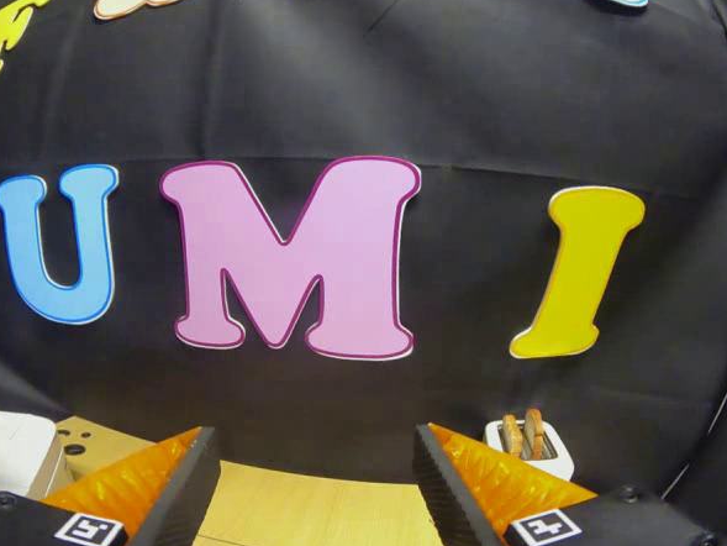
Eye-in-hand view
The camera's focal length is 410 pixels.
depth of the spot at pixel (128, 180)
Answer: 48.6 centimetres
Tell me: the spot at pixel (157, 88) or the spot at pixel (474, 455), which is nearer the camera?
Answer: the spot at pixel (474, 455)
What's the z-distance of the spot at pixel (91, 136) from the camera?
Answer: 46.9 centimetres
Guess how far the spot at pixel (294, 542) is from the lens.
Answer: 47.2 centimetres
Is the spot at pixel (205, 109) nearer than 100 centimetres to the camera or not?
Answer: yep
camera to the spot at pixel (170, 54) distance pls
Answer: 45.0 centimetres
